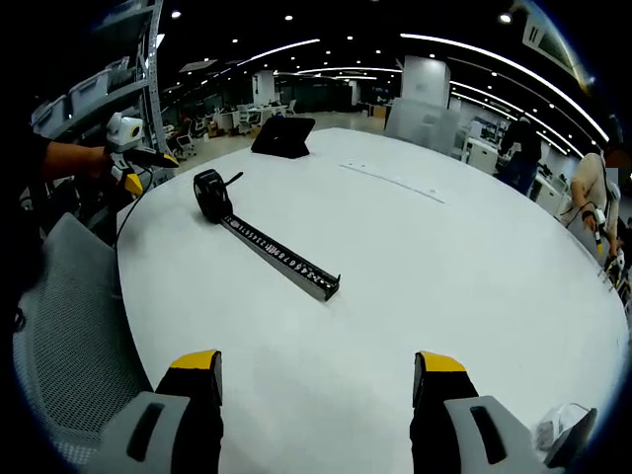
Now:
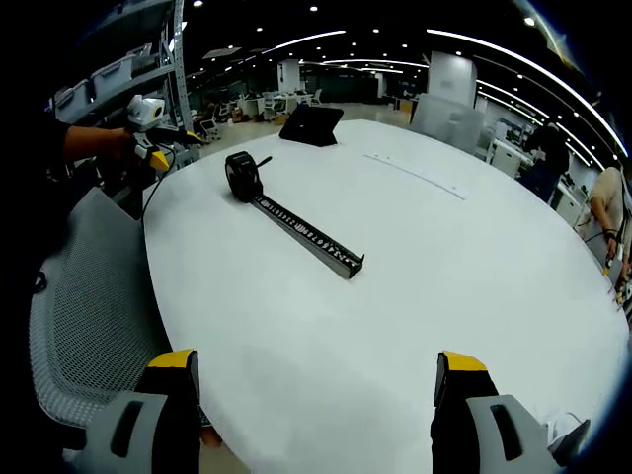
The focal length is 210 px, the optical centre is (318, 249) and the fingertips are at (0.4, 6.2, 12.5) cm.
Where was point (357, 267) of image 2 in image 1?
[333, 288]
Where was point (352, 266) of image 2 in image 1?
[327, 287]
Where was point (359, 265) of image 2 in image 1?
[336, 286]
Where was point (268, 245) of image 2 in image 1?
[238, 269]
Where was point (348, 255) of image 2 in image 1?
[322, 276]
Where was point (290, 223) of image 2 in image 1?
[261, 244]
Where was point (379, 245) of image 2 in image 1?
[356, 261]
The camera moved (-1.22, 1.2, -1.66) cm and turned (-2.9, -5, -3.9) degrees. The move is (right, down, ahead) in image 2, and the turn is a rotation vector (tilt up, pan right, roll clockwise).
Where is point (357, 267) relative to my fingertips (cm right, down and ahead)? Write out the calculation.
In image 1: (333, 288)
Lens distortion: small
Without the rotation = (333, 288) rotated by (2.9, 5, 3.9) degrees = (349, 279)
Shift in y = 279 - 267 = 12 px
Pixels from centre = 279 - 249 = 30 px
Depth = (focal length · move down - pixels from centre · move ahead) / shift = (210 · 1.2 - 30 · (-1.66)) / 12 = (252 - (-49.8)) / 12 = 301.8 / 12 = 25.2 cm
Right of the camera = (x - centre x) · depth / focal length = (357 - 318) · 25.2 / 210 = 4.7 cm
Down from the camera = (y - centre y) · depth / focal length = (267 - 249) · 25.2 / 210 = 2.2 cm
From the fingertips = (right, down, depth) - fingertips = (4.7, 2.2, 25.2) - (0.4, 6.2, 12.5) = (4.3, -4.0, 12.7) cm
If I closed now, would that point be between the fingertips? no
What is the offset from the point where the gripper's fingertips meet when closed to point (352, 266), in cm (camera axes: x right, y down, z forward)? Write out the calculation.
In image 1: (327, 287)
Lens distortion: too large to triangulate
Estimated depth ≈ 24.4 cm
Right of the camera = (x - centre x) · depth / focal length = (352 - 318) · 24.4 / 210 = 4.0 cm
Down from the camera = (y - centre y) · depth / focal length = (266 - 249) · 24.4 / 210 = 2.0 cm
From the fingertips = (right, down, depth) - fingertips = (4.0, 2.0, 24.4) - (0.4, 6.2, 12.5) = (3.6, -4.2, 11.9) cm
If I closed now, would that point be between the fingertips? no
